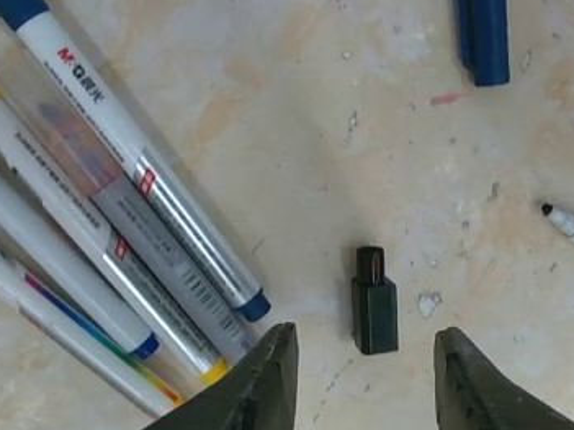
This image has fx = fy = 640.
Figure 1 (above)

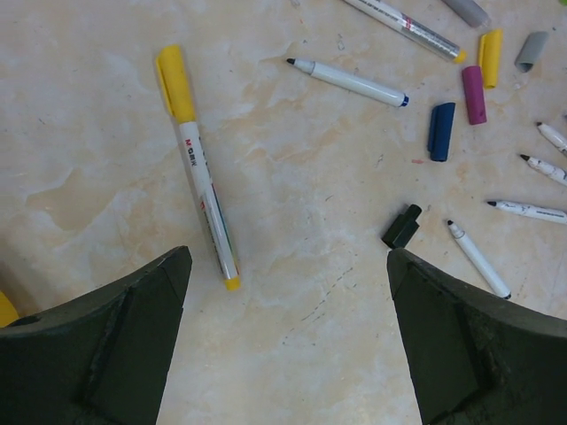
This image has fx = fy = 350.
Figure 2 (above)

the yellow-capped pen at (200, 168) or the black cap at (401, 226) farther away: The black cap.
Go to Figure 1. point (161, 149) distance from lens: 19 cm.
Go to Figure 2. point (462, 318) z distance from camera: 9 cm.
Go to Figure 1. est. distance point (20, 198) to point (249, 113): 7 cm.
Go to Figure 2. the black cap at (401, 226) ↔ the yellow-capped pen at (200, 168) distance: 14 cm.
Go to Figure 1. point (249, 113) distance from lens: 19 cm.
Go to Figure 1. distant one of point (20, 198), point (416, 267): Point (416, 267).
